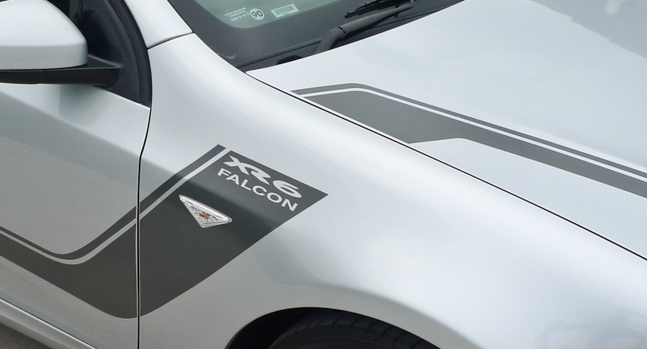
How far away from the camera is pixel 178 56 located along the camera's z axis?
1984 millimetres

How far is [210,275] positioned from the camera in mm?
1986

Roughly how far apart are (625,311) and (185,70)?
93cm

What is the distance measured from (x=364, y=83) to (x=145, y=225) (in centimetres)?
53

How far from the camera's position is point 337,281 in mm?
1784

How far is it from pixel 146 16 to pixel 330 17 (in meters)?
0.41

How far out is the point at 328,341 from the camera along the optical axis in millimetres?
1849

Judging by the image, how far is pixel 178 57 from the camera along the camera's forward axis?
1984 mm

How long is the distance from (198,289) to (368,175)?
46 cm

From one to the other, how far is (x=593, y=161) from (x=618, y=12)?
783mm

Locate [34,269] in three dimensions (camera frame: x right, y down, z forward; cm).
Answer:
(-67, 22, 233)

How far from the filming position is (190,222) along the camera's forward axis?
1980 millimetres

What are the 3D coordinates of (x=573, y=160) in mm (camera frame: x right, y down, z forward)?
(446, -26, 1806)

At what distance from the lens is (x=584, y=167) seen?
1793 millimetres

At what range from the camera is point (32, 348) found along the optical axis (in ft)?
9.59

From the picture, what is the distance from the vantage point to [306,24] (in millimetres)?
2129

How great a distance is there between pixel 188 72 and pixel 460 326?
2.39ft

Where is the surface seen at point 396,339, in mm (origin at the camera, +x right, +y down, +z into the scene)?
(126, 285, 1772)
